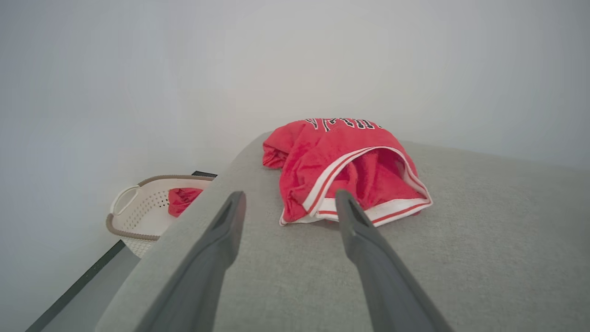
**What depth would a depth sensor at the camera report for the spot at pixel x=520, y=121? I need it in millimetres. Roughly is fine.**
546

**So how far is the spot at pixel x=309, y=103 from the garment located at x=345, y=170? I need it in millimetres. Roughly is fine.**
437

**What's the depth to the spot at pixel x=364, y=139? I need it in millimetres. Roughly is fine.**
300

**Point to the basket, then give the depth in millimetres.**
x=143, y=207, 716 mm

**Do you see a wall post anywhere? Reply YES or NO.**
NO

